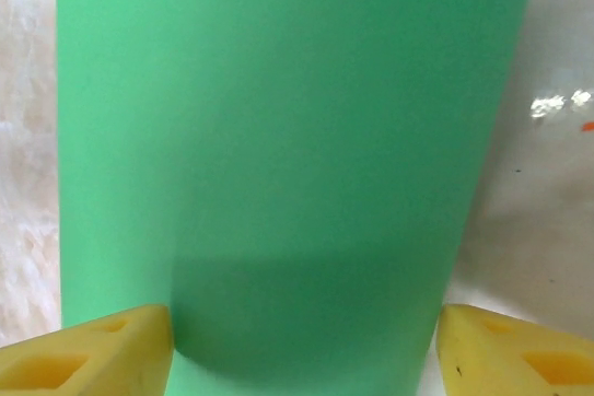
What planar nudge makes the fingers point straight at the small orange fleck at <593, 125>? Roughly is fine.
Right by 2 inches, then up by 2 inches.
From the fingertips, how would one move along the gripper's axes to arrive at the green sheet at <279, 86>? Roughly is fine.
Left by 0 inches, then up by 2 inches, then back by 0 inches.
